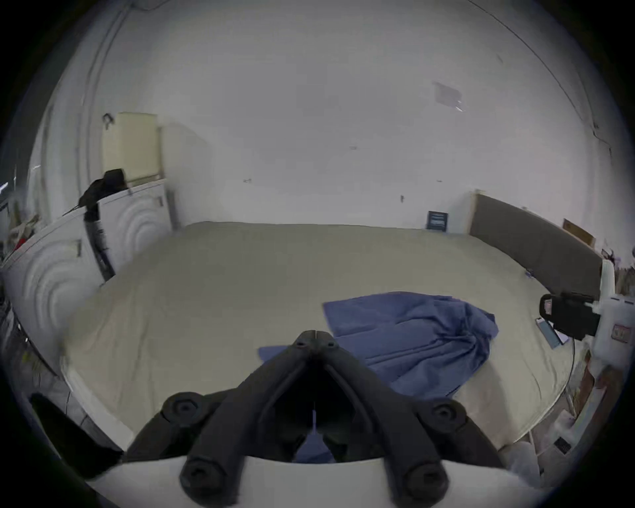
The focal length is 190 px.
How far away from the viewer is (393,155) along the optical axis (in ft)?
3.201

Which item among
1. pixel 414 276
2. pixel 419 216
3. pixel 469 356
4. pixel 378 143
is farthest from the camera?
pixel 419 216

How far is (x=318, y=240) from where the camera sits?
0.863 metres

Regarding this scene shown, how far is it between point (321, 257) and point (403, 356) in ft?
1.565

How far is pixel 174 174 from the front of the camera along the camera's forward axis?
1.010 metres

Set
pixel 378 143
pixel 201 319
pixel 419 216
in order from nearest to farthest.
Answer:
1. pixel 201 319
2. pixel 378 143
3. pixel 419 216

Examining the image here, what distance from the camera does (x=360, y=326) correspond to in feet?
1.281

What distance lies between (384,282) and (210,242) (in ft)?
2.600

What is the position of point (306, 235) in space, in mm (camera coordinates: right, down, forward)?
(-57, -97, 928)

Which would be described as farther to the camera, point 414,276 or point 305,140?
point 305,140

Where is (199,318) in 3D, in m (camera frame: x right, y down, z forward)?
(-0.296, 0.160, 0.392)

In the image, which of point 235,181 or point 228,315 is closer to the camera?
point 228,315

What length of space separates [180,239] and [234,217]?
0.403 m

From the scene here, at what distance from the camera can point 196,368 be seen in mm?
272

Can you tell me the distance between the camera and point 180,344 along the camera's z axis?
0.312 m

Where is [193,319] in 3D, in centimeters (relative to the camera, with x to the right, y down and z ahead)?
(-30.9, 16.3, 38.4)

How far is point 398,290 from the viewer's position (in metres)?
0.520

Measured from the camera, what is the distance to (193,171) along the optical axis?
1.013 meters

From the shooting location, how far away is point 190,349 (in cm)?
30.7

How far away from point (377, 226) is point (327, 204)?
1.090 feet

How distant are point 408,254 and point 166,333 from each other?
0.881 m

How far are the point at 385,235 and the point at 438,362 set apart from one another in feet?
2.517

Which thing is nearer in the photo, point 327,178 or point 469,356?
point 469,356
